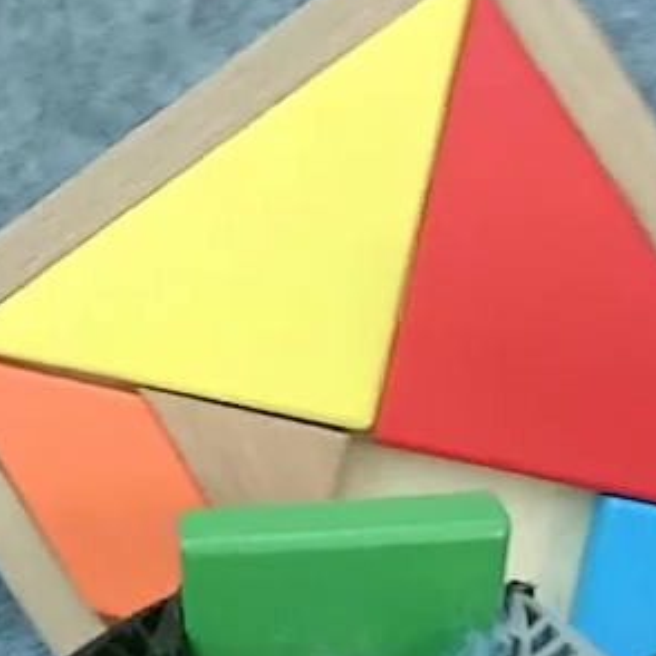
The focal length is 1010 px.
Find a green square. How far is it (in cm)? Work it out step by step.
Pixel: (311, 599)
Edges: (190, 645), (492, 623)
Apparent size = sqrt((492 - 190)**2 + (645 - 623)**2) = 303 px
Real size ~ 3.5 cm
Depth = focal length * real size / apparent size = 1010 * 3.5 / 303 = 11.7 cm
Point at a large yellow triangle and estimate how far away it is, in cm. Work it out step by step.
Pixel: (246, 286)
Edges: (210, 153), (379, 389)
Apparent size = sqrt((379 - 210)**2 + (389 - 153)**2) = 290 px
Real size ~ 4.4 cm
Depth = focal length * real size / apparent size = 1010 * 4.4 / 290 = 15.3 cm
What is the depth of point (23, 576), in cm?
16.4
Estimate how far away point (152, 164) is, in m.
0.155
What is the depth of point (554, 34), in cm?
14.5
